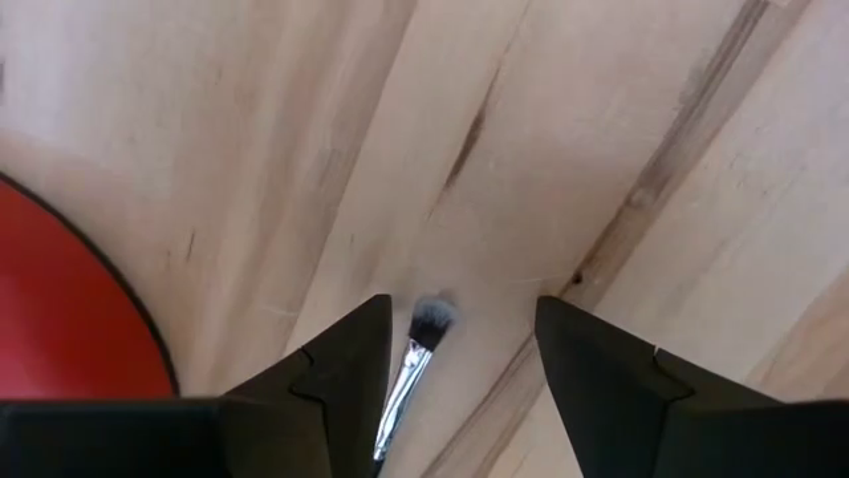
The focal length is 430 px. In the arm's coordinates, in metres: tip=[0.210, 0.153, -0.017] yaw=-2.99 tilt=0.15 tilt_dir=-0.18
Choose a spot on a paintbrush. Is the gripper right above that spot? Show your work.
Paintbrush: at (434, 311)
Where the gripper would land: (467, 318)
Error right in the picture ~ -0.008 m
Error up in the picture ~ 0.002 m
Picture right, in the arm's axes = (cos(yaw), sin(yaw)) = (cos(-2.99), sin(-2.99)) = (-0.989, -0.151)
Picture up, in the arm's axes = (-sin(yaw), cos(yaw)) = (0.151, -0.989)
Move = error right * picture right + error up * picture up = -0.008 * (-0.989, -0.151) + 0.002 * (0.151, -0.989) = (0.008, -0.001) m
New position = tip + move = (0.210, 0.153) + (0.008, -0.001) = (0.218, 0.152) m
Length of the move = sqrt(0.008**2 + (-0.001)**2) = 0.008 m
Lined up (within 0.02 m)? 0.008 < 0.02, so yes
